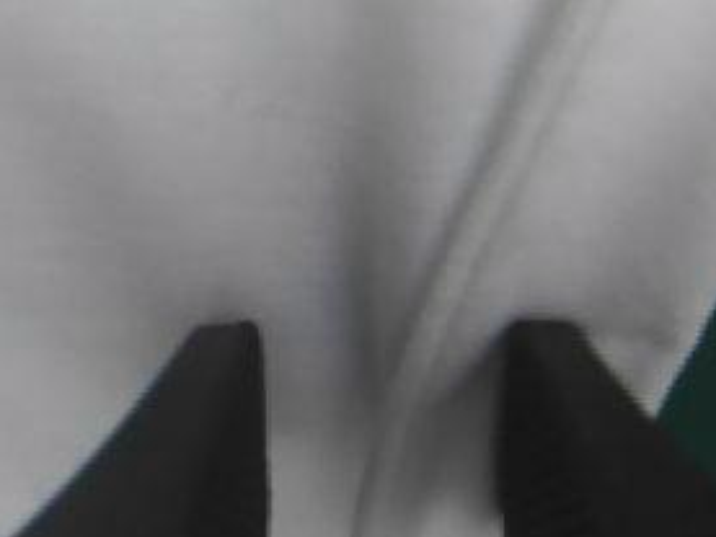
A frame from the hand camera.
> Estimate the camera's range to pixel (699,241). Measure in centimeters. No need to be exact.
11 cm
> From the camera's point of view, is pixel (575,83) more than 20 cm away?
Nope
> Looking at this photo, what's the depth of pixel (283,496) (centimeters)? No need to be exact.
14 cm
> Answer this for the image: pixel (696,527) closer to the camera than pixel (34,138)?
Yep
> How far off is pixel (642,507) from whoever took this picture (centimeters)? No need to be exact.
9 cm
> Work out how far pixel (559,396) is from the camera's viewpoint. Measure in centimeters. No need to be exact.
10 cm
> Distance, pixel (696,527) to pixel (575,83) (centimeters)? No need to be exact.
4 cm
